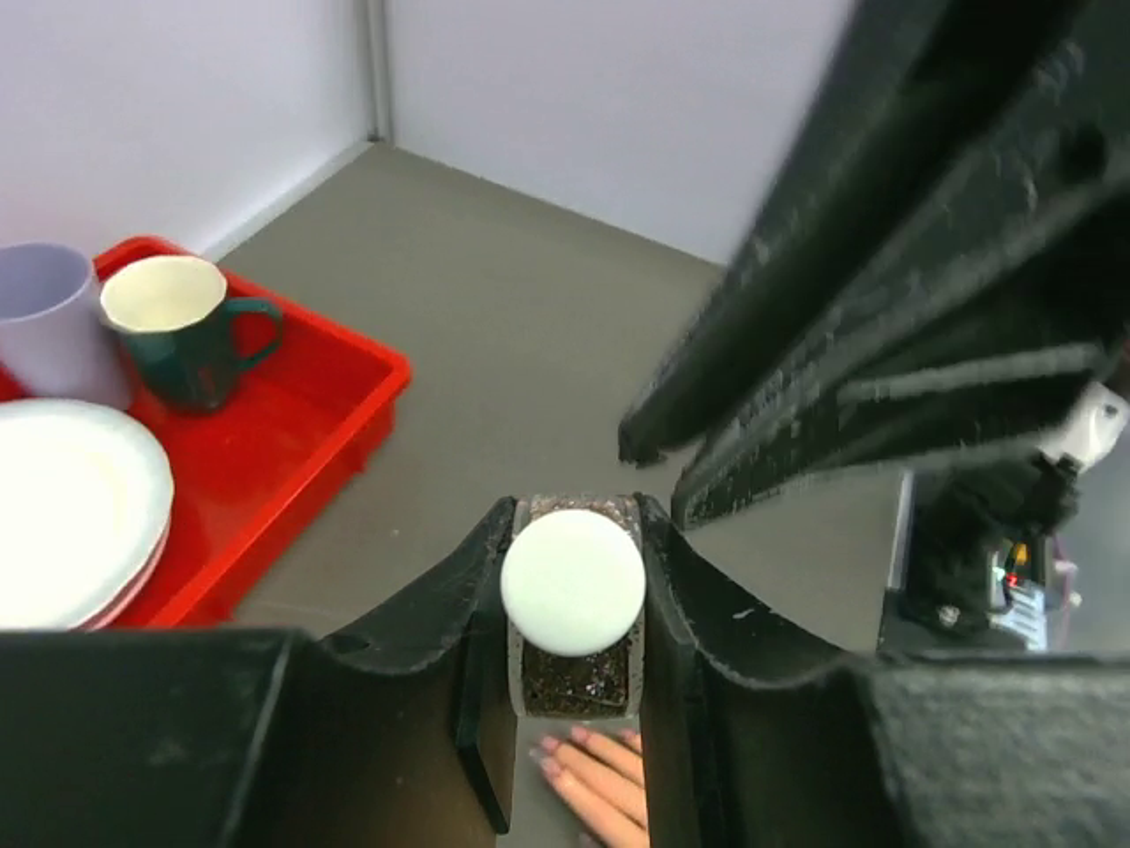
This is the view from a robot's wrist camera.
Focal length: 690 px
I'm curious how wide the white cap seen at (574, 582) is.
2.0 centimeters

Can you tell how far the white cap seen at (574, 582) is from the camera?
A: 6.8 centimeters B: 9.8 centimeters
B

